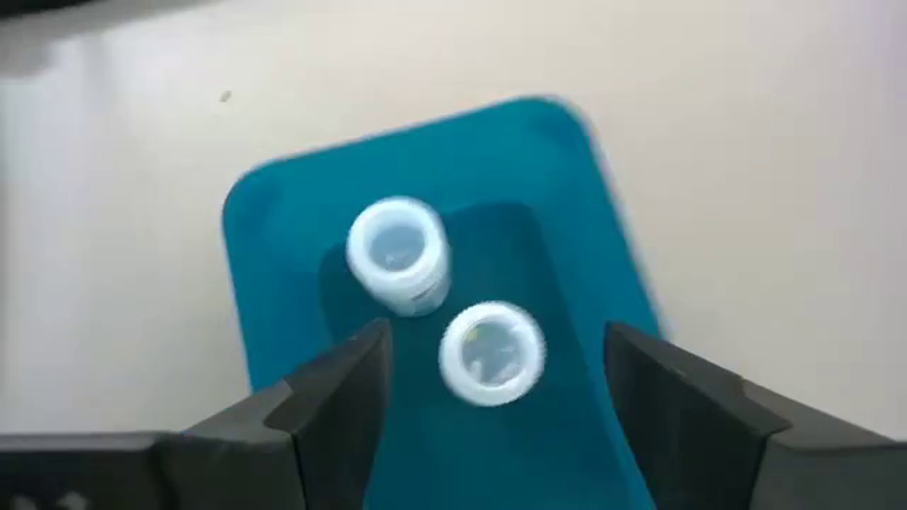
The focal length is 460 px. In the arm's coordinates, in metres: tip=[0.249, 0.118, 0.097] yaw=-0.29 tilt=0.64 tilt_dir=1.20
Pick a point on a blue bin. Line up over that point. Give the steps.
Blue bin: pixel (499, 165)
Going straight down, the gripper lands at: (482, 353)
Offset right in the image ≈ 0.011 m
Offset up in the image ≈ 0.079 m
Image right, in the arm's axes = (cos(yaw), sin(yaw)) = (cos(-0.29), sin(-0.29)) = (0.958, -0.286)
Image up, in the arm's axes = (-sin(yaw), cos(yaw)) = (0.286, 0.958)
Move = offset right × image right + offset up × image up = 0.011 × (0.958, -0.286) + 0.079 × (0.286, 0.958) = (0.033, 0.073) m
Goal = tip + move = (0.249, 0.118) + (0.033, 0.073) = (0.282, 0.191) m
Distance to move = √(0.033² + 0.073²) = 0.080 m
Lined up before moving (within 0.02 m)? 0.080 ≥ 0.02, so no
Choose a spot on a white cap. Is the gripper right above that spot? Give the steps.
White cap: pixel (483, 388)
Going straight down, the gripper lands at: (482, 353)
Offset right in the image ≈ 0.000 m
Offset up in the image ≈ -0.011 m
Image right, in the arm's axes = (cos(yaw), sin(yaw)) = (cos(-0.29), sin(-0.29)) = (0.958, -0.286)
Image up, in the arm's axes = (-sin(yaw), cos(yaw)) = (0.286, 0.958)
Move = offset right × image right + offset up × image up = 0.000 × (0.958, -0.286) + (-0.011) × (0.286, 0.958) = (-0.003, -0.011) m
Goal = tip + move = (0.249, 0.118) + (-0.003, -0.011) = (0.246, 0.107) m
Distance to move = √((-0.003)² + (-0.011)²) = 0.011 m
Lined up (within 0.02 m)? 0.011 < 0.02, so yes
